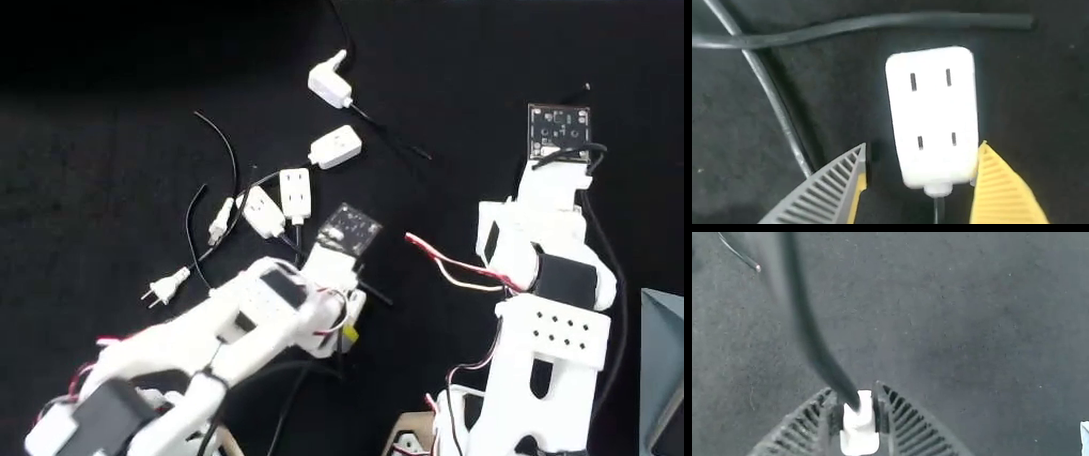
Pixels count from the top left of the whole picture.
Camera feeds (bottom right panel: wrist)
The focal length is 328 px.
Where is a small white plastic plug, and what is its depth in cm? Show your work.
Position in the image: (859, 435)
Edge pixels: (842, 423), (875, 423)
Size in the image = 875 - 842 = 33 px
True size ≈ 1.2 cm
Depth = focal length · true size / size in the image = 328 · 1.2 / 33 = 11.9 cm
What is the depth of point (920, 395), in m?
0.234
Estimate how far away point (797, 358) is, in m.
0.231
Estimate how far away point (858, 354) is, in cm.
23.5
